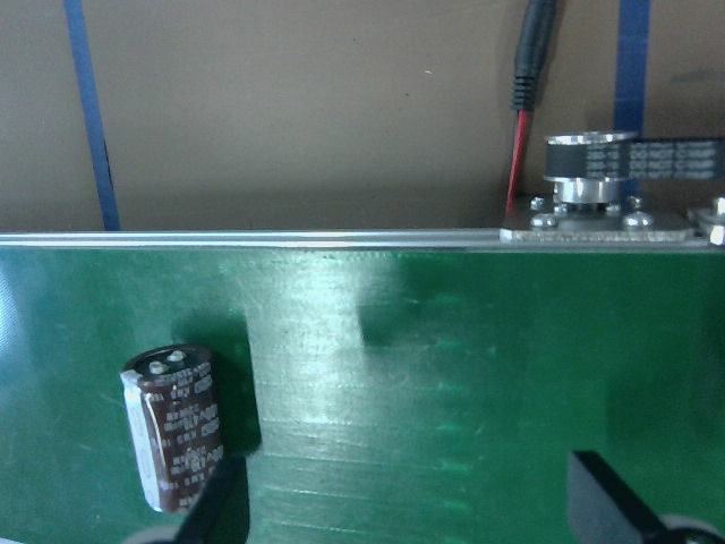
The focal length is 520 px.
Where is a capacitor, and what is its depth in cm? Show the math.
Position in the image: (172, 407)
Opposite edges: (163, 347), (184, 510)
Span in pixels = √((184 − 163)² + (510 − 347)²) = 164 px
Physical span ≈ 5.9 cm
Depth = focal length × physical span ÷ span in pixels = 520 × 5.9 ÷ 164 = 18.7 cm
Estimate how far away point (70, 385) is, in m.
0.213
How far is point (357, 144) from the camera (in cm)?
22.3
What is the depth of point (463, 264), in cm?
15.1
